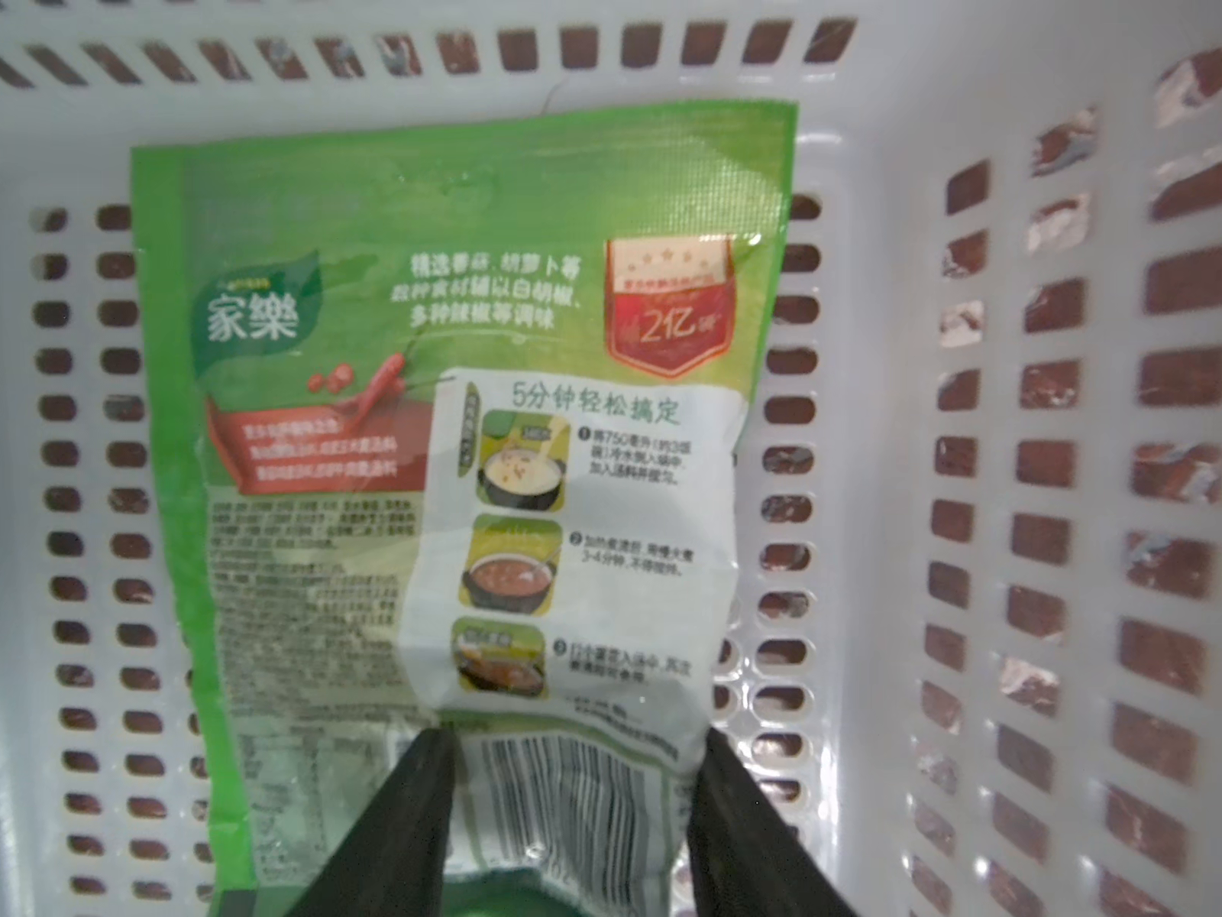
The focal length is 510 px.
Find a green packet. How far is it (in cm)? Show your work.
Pixel: (456, 322)
Opposite edges: (160, 509), (732, 509)
Size in pixels = 732 - 160 = 572 px
Actual size ≈ 11.3 cm
Depth = focal length · actual size / size in pixels = 510 · 11.3 / 572 = 10.1 cm
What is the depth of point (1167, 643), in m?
0.063
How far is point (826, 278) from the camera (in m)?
0.101
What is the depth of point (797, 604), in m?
0.110
